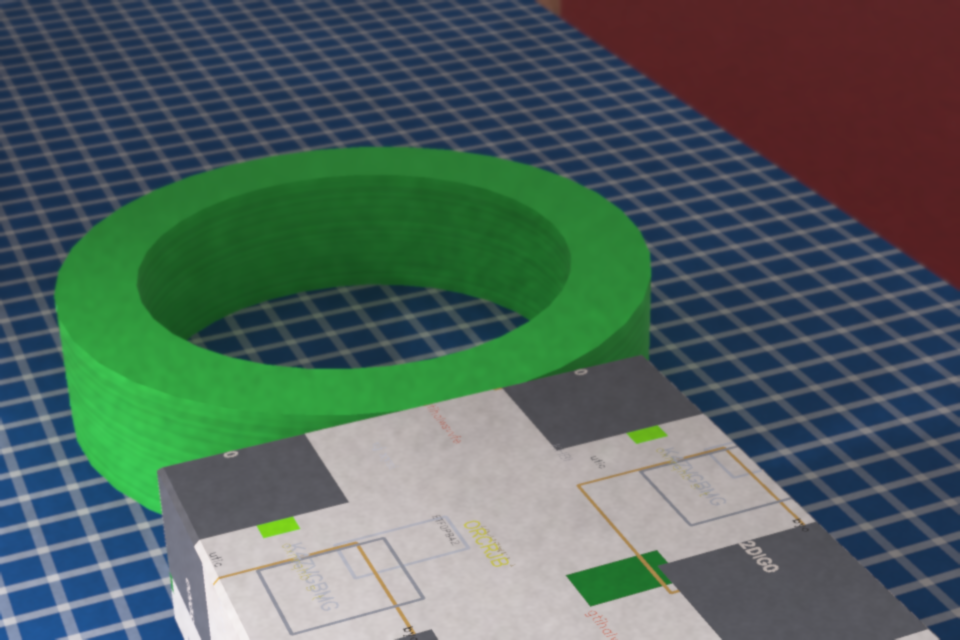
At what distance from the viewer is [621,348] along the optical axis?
0.295m

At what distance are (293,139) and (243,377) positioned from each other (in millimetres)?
157

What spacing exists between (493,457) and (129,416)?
66mm

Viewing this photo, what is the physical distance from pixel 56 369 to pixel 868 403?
5.82 inches

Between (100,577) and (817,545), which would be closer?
(817,545)

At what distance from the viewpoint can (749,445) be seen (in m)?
0.305

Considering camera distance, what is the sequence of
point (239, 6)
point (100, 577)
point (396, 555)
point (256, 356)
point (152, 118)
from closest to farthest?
point (396, 555) → point (100, 577) → point (256, 356) → point (152, 118) → point (239, 6)

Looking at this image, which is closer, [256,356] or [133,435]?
[133,435]

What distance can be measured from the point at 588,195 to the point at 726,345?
3.8 cm

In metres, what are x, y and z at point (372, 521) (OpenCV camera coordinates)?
(-0.014, 0.027, 0.239)

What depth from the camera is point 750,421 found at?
0.312 m

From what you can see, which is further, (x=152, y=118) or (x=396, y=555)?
(x=152, y=118)

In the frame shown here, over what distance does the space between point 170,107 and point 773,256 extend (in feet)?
0.538

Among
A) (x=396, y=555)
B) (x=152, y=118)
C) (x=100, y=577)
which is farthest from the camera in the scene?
(x=152, y=118)

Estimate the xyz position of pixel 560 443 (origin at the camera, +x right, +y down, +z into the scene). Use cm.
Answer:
(1.1, 1.8, 25.5)

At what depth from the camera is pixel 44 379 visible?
0.330 m

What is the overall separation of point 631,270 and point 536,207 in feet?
0.102

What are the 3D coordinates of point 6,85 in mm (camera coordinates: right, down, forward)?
(-122, -61, 464)

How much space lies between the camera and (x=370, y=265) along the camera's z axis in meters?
0.358

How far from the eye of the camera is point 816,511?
287 mm

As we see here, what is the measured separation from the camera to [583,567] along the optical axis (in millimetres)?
229

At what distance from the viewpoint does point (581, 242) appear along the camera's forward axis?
321 millimetres

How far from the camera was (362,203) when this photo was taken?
13.86 inches
